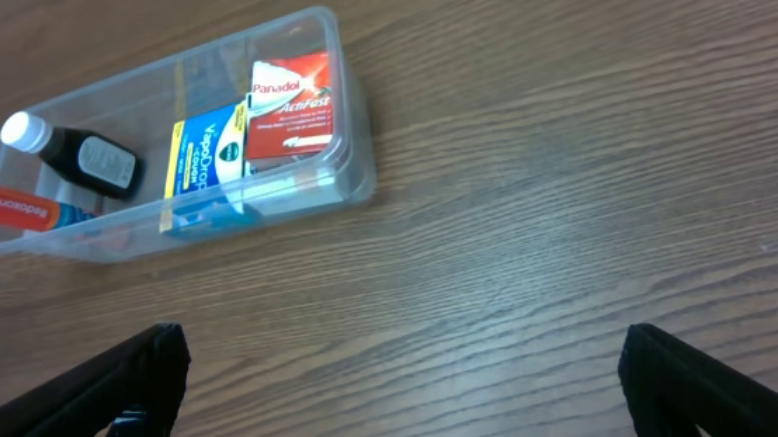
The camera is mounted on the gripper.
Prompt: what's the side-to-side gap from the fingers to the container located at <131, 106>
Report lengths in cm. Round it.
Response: left 24

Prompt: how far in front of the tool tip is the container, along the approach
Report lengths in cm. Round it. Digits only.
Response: 33

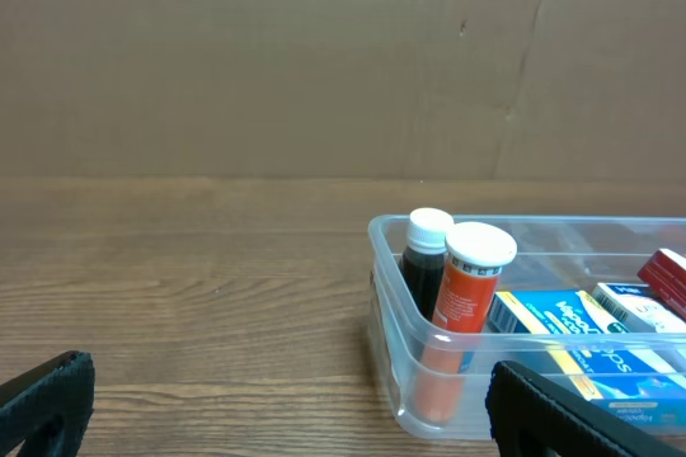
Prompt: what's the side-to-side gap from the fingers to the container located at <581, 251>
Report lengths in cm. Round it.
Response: right 24

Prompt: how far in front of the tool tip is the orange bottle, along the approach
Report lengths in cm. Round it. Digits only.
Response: 11

